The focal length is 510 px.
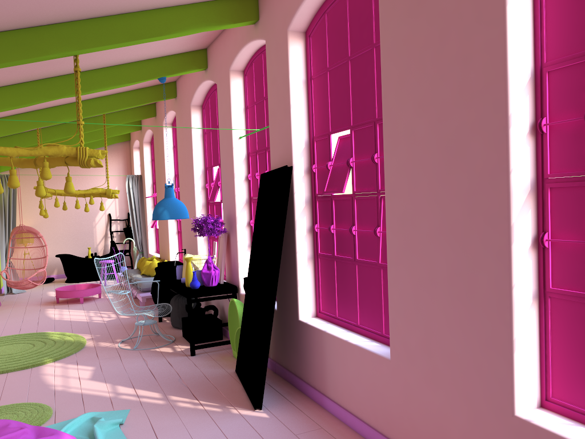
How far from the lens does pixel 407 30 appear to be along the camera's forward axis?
3.27m

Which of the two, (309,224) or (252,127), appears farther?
(252,127)

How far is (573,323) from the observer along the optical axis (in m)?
2.57

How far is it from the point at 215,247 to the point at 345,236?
159 inches

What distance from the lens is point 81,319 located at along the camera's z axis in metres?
8.73

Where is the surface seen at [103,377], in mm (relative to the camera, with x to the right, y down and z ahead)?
(-2108, 1698, 5656)

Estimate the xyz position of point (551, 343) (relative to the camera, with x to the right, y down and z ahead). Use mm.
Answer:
(1375, 625, 2689)

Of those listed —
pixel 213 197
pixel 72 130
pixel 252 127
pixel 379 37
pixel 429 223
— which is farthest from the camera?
pixel 72 130

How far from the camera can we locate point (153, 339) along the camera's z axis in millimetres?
7175

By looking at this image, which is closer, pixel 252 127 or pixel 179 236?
pixel 252 127

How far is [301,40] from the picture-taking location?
4.95 m

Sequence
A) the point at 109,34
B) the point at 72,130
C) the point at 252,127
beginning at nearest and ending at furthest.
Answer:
the point at 109,34 → the point at 252,127 → the point at 72,130

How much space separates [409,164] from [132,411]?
11.0 ft

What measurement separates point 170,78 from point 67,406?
5.75 m

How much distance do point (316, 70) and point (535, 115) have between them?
2.58 m

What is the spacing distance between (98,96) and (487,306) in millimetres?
7678

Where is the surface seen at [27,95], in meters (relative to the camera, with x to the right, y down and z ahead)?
(-3.32, -1.63, 6.34)

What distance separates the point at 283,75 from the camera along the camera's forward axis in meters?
5.00

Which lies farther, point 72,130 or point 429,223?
point 72,130

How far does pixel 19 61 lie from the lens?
14.9 ft

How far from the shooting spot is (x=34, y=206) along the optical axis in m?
13.8

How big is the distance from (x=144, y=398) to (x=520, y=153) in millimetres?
4097

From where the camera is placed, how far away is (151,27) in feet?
16.4
